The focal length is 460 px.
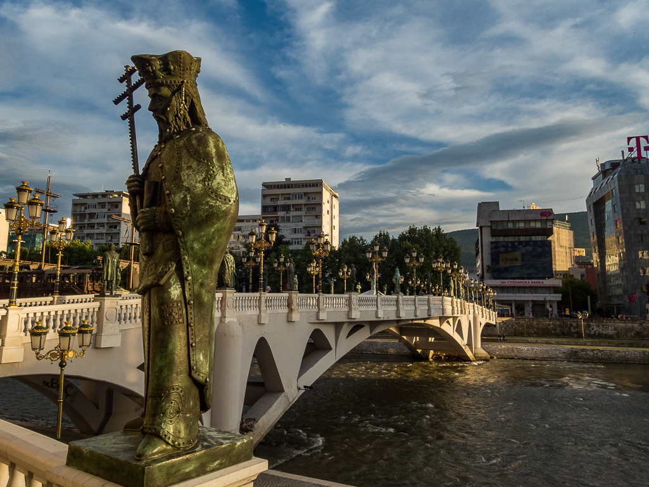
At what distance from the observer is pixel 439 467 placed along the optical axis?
1680cm

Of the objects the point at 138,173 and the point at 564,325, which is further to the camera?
the point at 564,325

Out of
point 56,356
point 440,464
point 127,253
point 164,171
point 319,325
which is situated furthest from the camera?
point 127,253

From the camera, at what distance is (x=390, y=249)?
6053 centimetres

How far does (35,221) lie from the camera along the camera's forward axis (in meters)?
12.5

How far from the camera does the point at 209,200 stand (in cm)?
337

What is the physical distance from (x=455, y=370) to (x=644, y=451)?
20680 mm

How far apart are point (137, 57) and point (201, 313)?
205 cm

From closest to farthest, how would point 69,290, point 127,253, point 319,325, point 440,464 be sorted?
point 440,464, point 319,325, point 69,290, point 127,253

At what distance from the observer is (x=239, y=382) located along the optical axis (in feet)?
46.3

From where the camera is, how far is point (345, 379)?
34.5 meters

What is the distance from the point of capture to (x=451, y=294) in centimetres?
4503

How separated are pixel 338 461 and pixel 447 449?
4.90 m

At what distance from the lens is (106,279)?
566 inches

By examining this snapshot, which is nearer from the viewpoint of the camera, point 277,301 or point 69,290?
point 277,301

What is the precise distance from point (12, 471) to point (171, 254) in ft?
7.12

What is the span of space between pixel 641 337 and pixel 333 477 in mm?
54585

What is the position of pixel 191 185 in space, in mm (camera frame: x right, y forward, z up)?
(-969, 3355, 424)

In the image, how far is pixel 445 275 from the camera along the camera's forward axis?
57.8 m

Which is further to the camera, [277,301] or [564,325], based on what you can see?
[564,325]

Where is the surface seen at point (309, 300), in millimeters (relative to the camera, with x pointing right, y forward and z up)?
(-607, 19203, -2376)

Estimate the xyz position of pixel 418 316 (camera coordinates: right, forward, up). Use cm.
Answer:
(581, 2856, -452)

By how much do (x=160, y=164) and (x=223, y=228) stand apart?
685 mm
